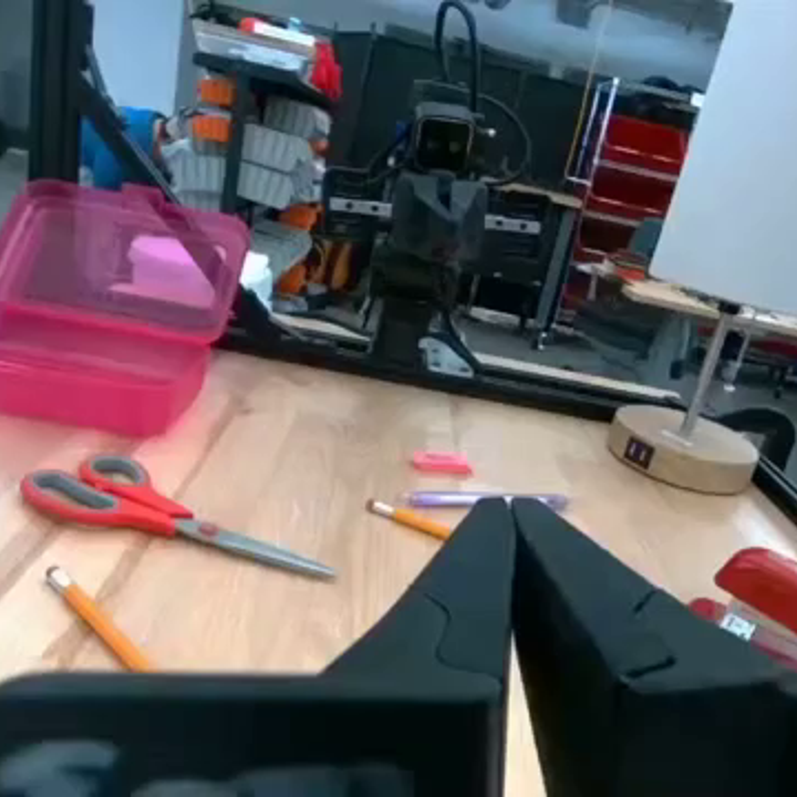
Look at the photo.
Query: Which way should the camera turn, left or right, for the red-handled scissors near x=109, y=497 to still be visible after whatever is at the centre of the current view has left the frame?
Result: left
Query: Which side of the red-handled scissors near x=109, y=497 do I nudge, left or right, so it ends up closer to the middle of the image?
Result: left
